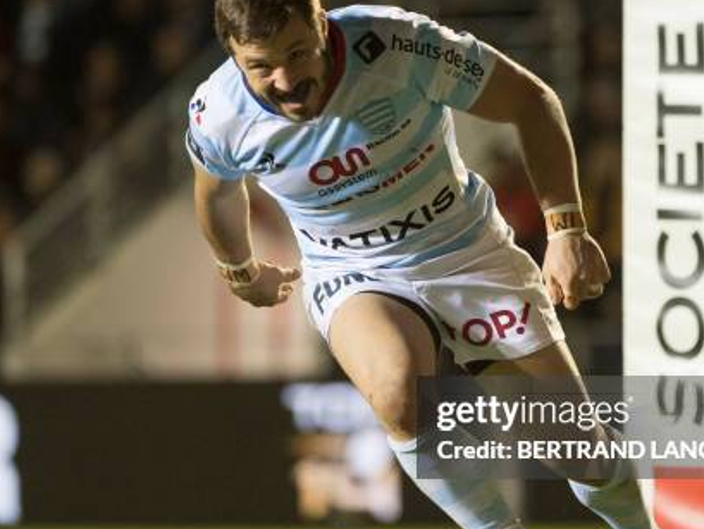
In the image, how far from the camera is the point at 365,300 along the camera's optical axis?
11.2m

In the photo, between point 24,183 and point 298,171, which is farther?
point 24,183

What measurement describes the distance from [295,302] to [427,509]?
4024 mm

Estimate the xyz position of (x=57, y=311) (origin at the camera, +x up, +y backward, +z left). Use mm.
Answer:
(-323, -28578, 2047)

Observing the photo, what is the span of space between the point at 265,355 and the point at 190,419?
10.8 ft

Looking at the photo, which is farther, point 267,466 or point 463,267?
point 267,466

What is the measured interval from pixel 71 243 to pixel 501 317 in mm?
17907

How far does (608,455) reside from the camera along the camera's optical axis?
1109cm

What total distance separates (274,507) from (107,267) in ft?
17.3

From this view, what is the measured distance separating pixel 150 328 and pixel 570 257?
59.1 ft

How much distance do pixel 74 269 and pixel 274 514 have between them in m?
5.39

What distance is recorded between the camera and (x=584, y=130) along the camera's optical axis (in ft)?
88.4

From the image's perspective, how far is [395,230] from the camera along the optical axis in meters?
11.2

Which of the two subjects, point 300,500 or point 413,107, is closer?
point 413,107

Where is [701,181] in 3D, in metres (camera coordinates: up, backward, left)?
(0.25, -12.57, -1.07)

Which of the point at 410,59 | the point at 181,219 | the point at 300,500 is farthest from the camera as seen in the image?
the point at 181,219

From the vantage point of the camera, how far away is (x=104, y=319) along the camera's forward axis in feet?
94.0

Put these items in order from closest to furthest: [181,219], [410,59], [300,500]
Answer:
[410,59]
[300,500]
[181,219]

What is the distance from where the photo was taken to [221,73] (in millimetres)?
11121

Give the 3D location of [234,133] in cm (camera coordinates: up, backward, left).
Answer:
(35, -1098, 31)

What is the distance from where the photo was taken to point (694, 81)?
12.6m

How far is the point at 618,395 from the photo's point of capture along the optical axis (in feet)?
43.8

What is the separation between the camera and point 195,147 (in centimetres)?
1122
